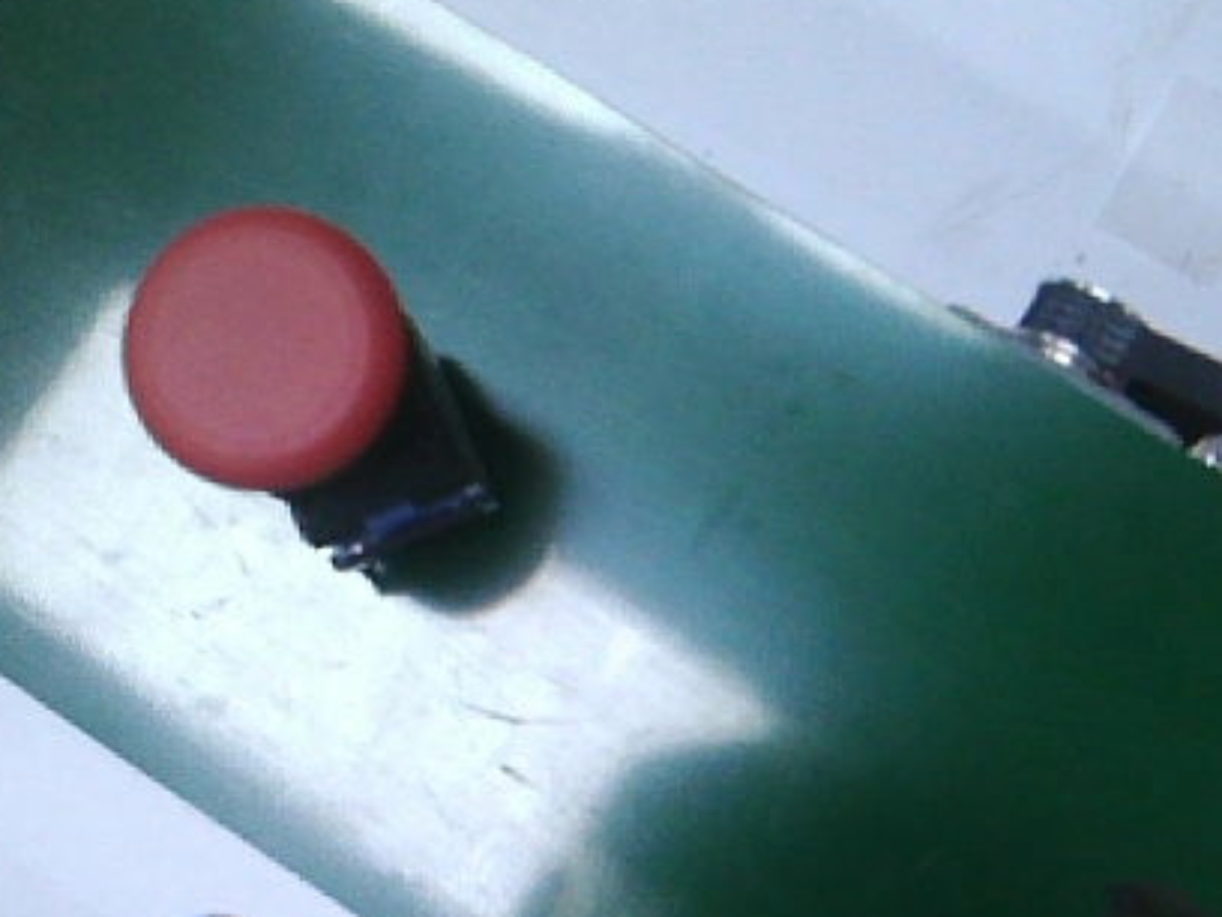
For the red button, the width is 33 mm.
The camera sees the red button at a depth of 176 mm.
